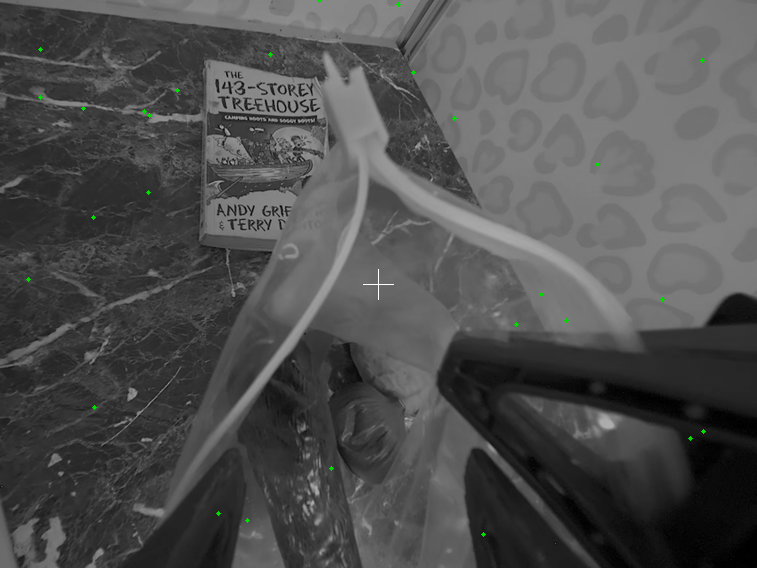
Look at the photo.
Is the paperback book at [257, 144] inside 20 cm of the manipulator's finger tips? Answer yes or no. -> No
